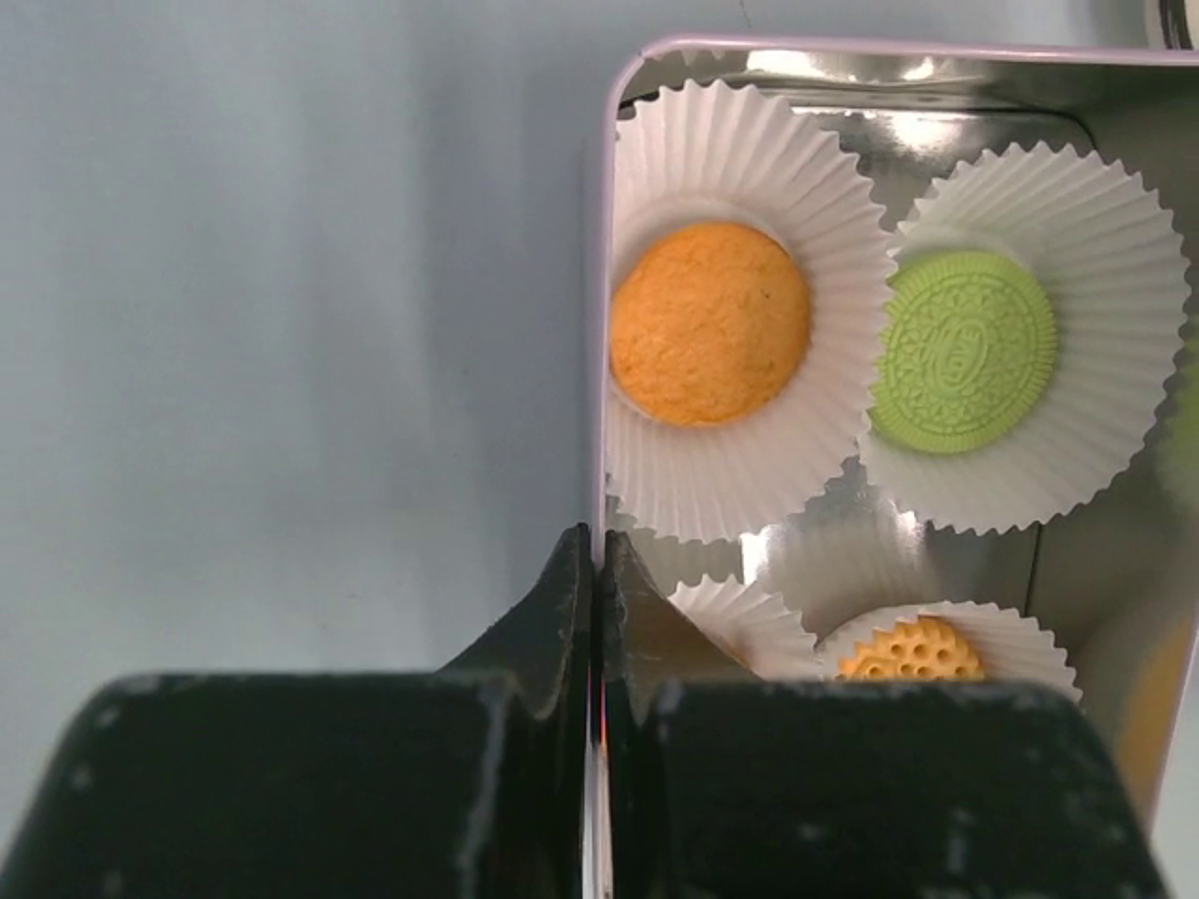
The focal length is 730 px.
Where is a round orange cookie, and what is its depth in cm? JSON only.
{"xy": [710, 323], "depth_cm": 14.9}
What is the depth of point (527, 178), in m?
0.153
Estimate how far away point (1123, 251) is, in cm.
15.1
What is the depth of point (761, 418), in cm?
15.6
